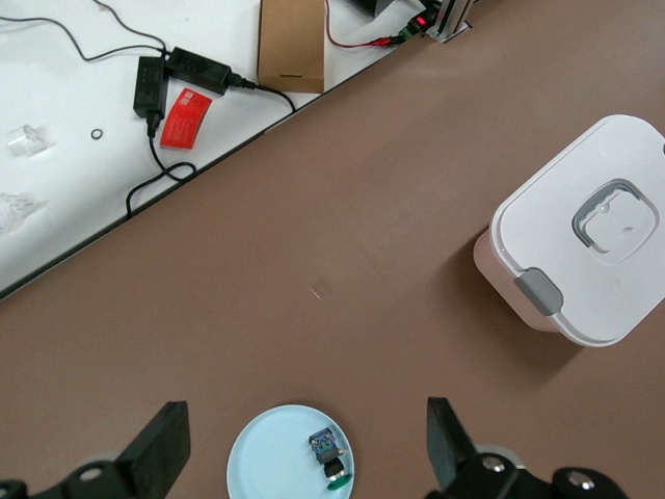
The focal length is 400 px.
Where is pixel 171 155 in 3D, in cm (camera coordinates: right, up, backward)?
(-28.4, 17.1, -69.5)

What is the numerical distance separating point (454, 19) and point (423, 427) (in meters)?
0.719

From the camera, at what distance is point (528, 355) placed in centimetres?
66.1

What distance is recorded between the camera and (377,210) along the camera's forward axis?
700mm

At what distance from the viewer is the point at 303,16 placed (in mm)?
739

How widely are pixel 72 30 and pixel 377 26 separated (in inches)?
22.48

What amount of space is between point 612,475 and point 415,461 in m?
0.315

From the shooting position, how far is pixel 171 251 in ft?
2.164

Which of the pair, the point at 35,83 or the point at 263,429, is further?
the point at 35,83

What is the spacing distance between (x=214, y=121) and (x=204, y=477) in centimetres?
58.1

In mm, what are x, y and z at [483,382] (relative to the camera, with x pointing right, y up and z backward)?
(239, -207, -647)

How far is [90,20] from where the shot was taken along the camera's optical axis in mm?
744

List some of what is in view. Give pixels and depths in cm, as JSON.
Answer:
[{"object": "blue plate", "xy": [273, 463], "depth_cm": 59.7}]

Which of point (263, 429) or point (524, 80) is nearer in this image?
point (263, 429)

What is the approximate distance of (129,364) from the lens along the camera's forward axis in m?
0.616

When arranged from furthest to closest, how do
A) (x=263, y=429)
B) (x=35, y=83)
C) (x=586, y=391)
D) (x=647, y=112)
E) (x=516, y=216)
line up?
(x=647, y=112) → (x=35, y=83) → (x=586, y=391) → (x=263, y=429) → (x=516, y=216)

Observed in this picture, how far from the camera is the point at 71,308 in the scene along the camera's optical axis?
2.062 feet

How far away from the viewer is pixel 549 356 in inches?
26.09
